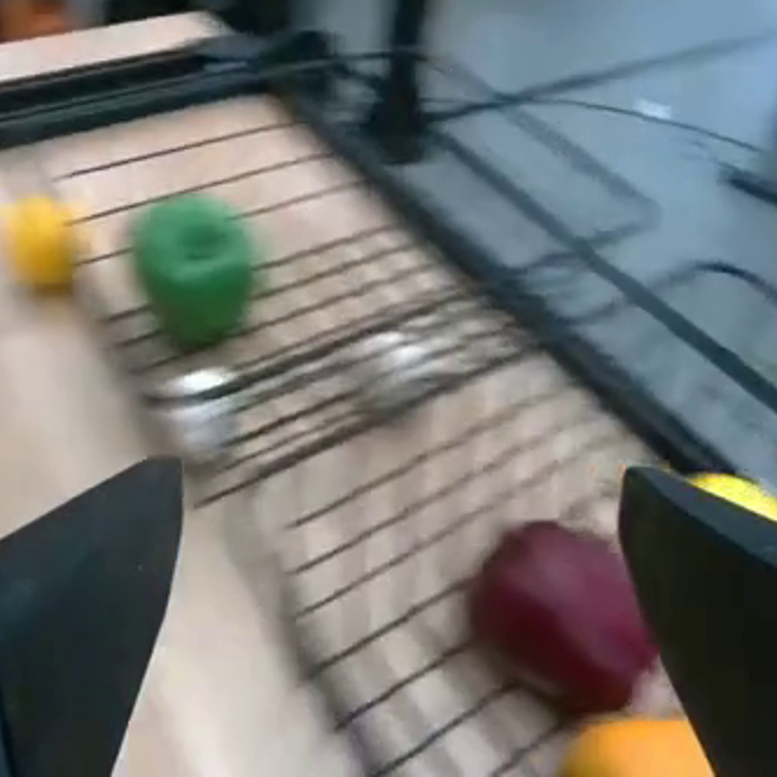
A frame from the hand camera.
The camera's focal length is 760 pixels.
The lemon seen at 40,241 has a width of 4.4 centimetres.
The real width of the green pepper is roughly 6.5 centimetres.
